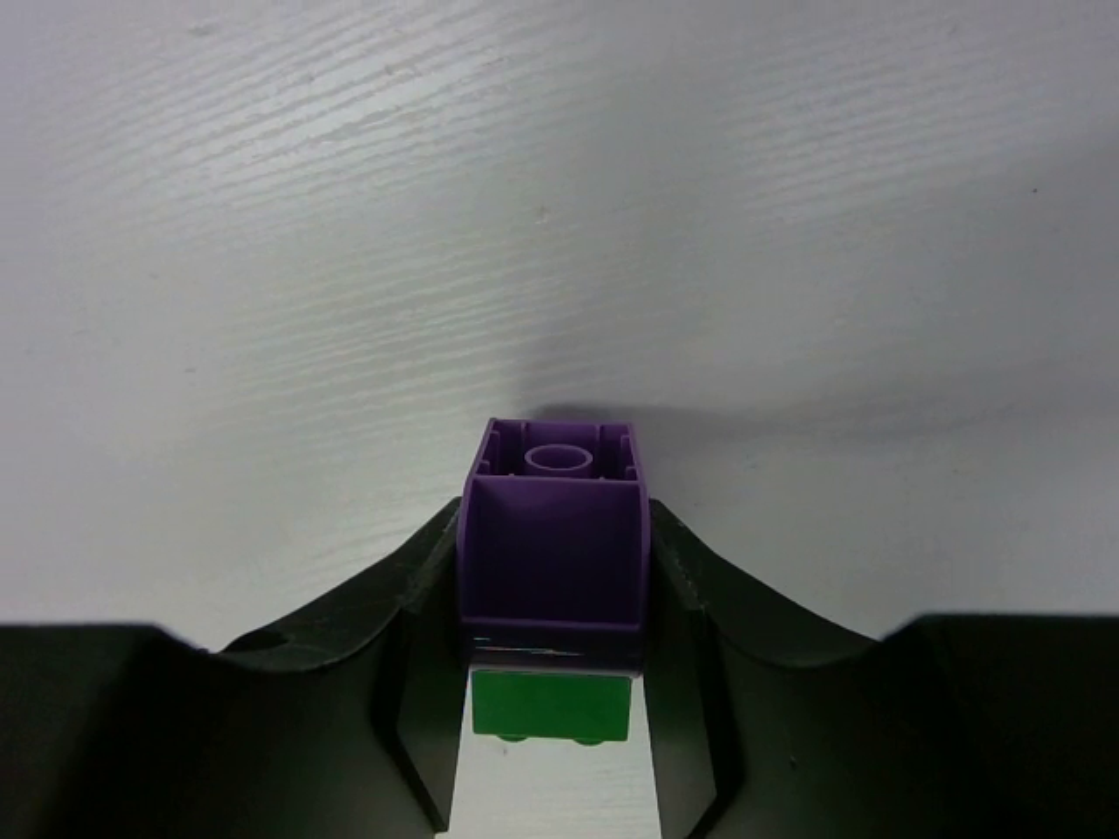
When the purple lego at (556, 533) is moved to the green lego at (553, 707), is the motion up or down in the image?
a) up
b) down

b

Is the purple lego at (556, 533) less than 68 millimeters in width?
a) No
b) Yes

b

